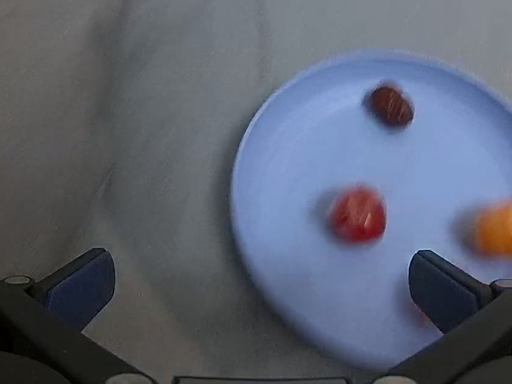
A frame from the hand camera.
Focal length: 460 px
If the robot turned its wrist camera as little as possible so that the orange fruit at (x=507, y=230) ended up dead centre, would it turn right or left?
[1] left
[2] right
2
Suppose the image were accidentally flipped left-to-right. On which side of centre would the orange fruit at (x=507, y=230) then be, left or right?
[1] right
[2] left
2
